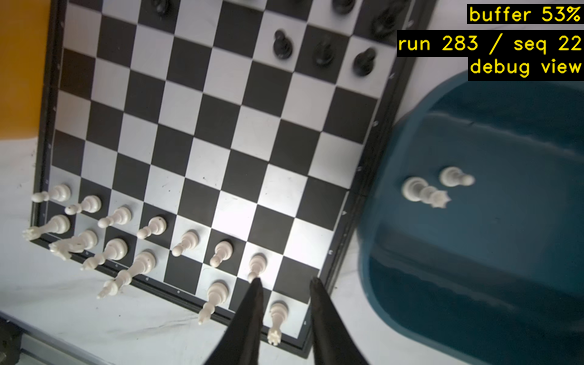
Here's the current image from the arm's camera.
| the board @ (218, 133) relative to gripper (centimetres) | 5.6 left, 3.6 up and 11.5 forward |
